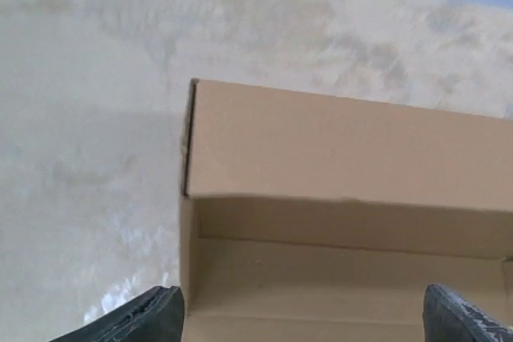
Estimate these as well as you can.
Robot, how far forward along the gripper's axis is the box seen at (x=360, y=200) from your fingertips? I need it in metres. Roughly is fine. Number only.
0.08
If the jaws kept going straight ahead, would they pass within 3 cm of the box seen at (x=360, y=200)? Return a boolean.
False
